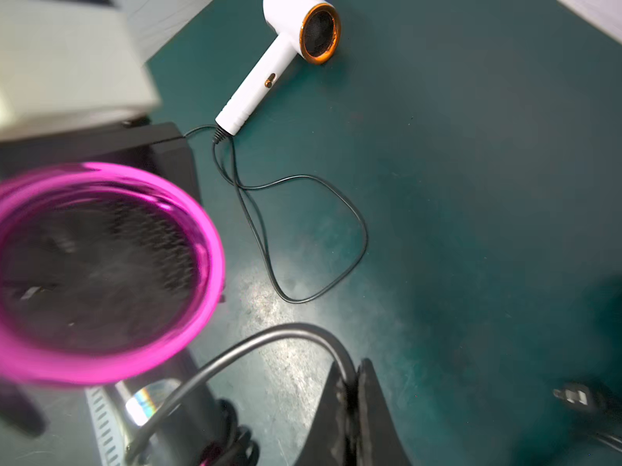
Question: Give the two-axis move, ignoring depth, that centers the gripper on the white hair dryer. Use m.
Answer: Left: 0.063 m; up: 0.163 m

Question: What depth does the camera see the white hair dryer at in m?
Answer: 0.371 m

